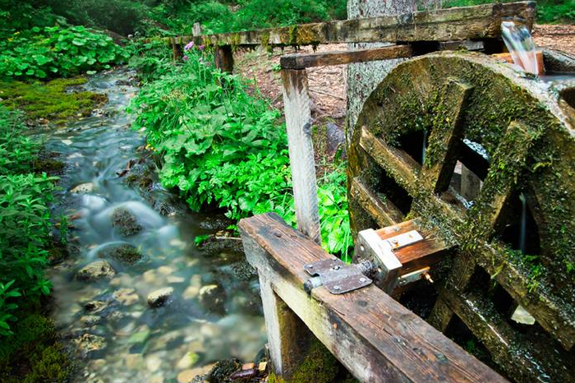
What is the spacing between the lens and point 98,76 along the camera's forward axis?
1271 cm

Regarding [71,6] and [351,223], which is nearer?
[351,223]

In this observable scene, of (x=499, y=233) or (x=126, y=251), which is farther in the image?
(x=126, y=251)

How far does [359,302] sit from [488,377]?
25.5 inches

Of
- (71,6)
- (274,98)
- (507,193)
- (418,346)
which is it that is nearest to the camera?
(418,346)

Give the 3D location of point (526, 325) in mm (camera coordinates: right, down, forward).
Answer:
(1231, 692, 2291)

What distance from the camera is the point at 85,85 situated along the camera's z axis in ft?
38.7

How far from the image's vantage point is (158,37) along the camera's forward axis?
564 inches

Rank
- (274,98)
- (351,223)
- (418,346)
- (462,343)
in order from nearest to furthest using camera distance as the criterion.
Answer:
(418,346), (462,343), (351,223), (274,98)

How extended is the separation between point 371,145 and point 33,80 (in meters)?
11.1

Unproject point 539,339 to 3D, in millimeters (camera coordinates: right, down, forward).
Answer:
(1174, 687, 2063)

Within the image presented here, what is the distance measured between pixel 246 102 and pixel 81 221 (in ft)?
9.34

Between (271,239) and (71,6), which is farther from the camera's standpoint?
(71,6)

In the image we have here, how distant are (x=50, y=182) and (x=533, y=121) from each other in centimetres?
642

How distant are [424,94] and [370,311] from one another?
1265 millimetres

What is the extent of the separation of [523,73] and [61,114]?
372 inches

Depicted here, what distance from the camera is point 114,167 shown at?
25.2 feet

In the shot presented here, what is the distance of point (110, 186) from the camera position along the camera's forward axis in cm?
720

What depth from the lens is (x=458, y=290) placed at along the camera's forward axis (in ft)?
7.65

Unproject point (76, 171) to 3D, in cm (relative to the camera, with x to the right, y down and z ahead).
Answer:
(-324, -29, 748)

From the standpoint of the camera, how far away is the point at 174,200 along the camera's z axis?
6.71 m

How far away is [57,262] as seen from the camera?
17.7ft

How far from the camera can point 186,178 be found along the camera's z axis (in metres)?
6.40
